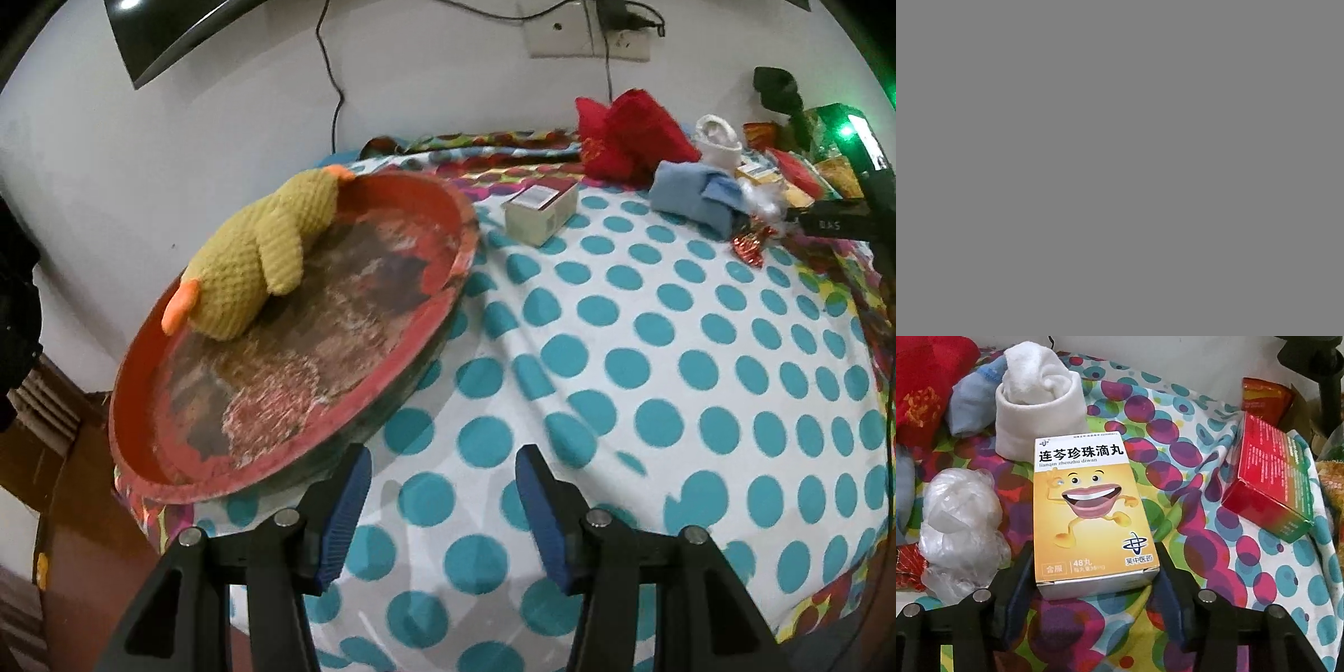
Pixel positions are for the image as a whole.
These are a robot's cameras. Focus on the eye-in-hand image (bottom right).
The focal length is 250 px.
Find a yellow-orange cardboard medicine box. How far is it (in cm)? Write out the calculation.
Location: (1093, 510)
Edge pixels: (1033, 520), (1143, 508)
Size in the image = √((1143 − 1033)² + (520 − 508)²) = 111 px
Physical size ≈ 4.9 cm
Distance = focal length × physical size ÷ size in the image = 250 × 4.9 ÷ 111 = 11.0 cm
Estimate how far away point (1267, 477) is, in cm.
14.4
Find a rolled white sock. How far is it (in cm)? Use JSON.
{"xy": [1039, 399], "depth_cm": 12.1}
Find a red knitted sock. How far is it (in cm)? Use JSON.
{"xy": [913, 387], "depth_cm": 11.5}
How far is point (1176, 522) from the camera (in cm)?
14.1
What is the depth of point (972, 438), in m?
0.17
